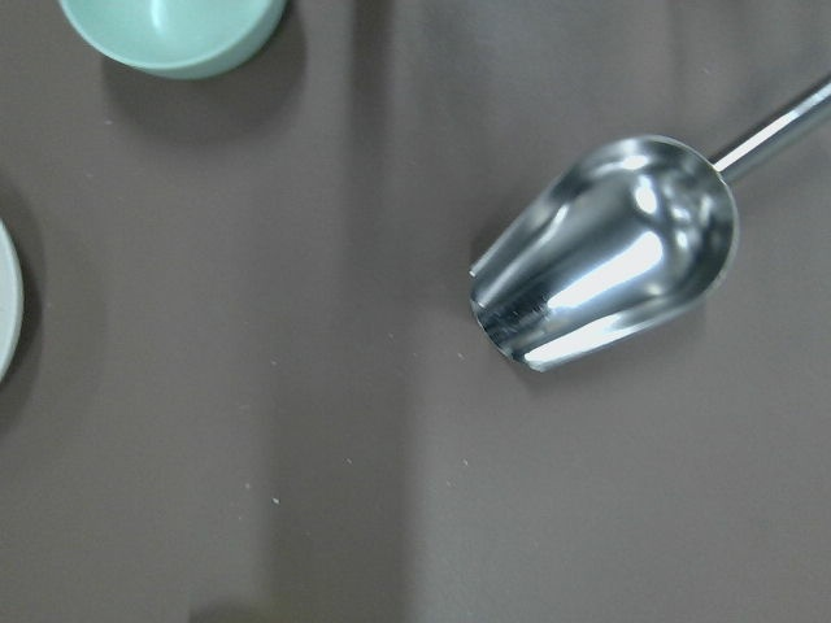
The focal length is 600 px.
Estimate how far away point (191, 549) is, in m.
0.367
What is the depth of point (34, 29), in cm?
39.5
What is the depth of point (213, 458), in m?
0.369
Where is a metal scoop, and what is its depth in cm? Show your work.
Pixel: (604, 252)
Edges: (628, 138), (696, 302)
Size in pixels = sqrt((696 - 628)^2 + (302 - 138)^2) = 178 px
Actual size ≈ 9.4 cm
Distance = focal length * actual size / size in pixels = 600 * 9.4 / 178 = 31.7 cm
